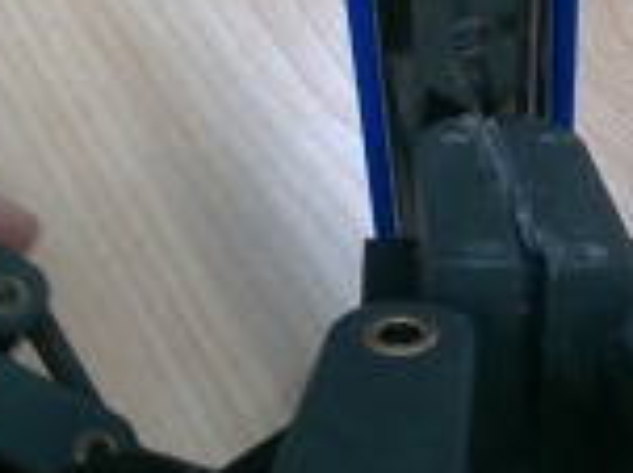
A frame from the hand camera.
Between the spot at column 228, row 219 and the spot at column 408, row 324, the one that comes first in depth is the spot at column 408, row 324.
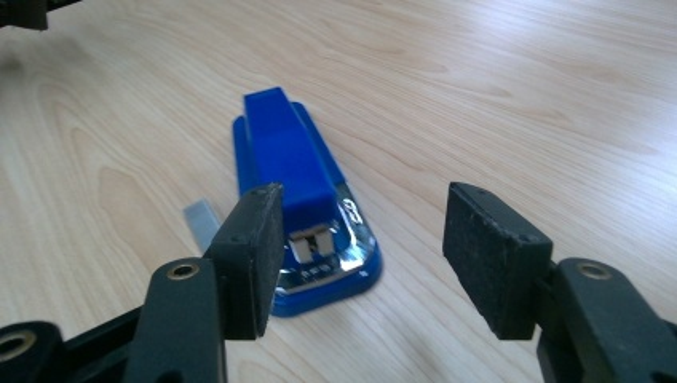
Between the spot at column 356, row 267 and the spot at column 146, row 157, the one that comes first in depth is the spot at column 356, row 267.
